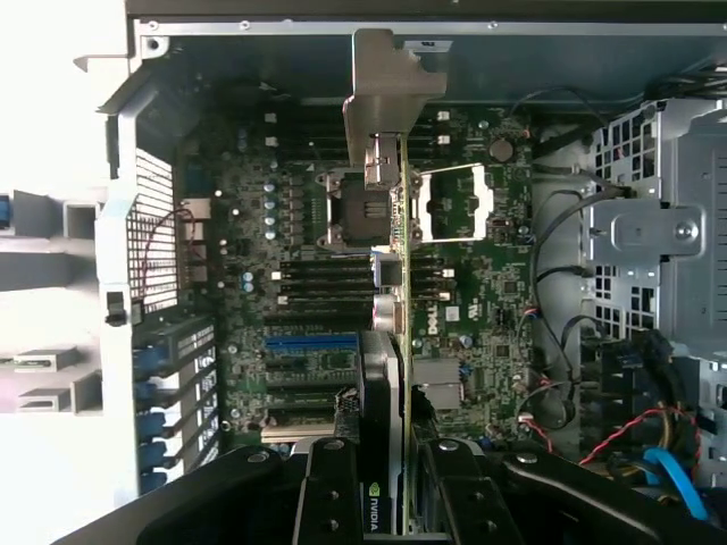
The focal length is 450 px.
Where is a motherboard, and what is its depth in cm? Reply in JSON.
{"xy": [297, 243], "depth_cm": 39.1}
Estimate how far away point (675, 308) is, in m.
0.330
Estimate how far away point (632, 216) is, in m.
0.326
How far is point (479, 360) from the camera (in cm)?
40.8
